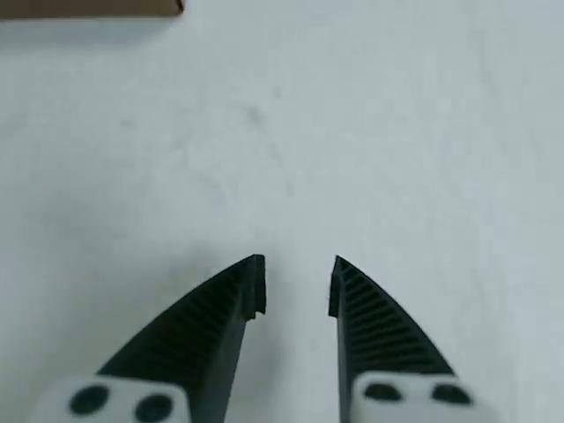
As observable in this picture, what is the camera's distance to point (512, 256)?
0.549ft

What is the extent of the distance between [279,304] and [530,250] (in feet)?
0.354

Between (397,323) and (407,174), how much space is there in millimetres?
99

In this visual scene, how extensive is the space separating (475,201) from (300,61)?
113 millimetres

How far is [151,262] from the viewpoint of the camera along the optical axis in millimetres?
170

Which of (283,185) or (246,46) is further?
(246,46)

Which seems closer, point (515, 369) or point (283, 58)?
point (515, 369)

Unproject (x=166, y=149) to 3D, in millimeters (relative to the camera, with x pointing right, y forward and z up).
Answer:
(-60, 192, 30)

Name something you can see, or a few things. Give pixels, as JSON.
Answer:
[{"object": "cardboard box", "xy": [88, 7]}]

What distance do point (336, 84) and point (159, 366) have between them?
16.4 cm

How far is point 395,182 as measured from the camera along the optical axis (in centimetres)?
18.2

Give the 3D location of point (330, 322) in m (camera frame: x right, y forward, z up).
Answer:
(0.016, 0.159, -0.044)

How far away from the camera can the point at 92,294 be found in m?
0.165

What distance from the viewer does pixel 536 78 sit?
20.3 cm

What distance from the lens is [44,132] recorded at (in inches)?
7.76

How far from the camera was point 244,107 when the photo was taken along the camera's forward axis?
0.657 feet

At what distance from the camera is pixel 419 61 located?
209mm
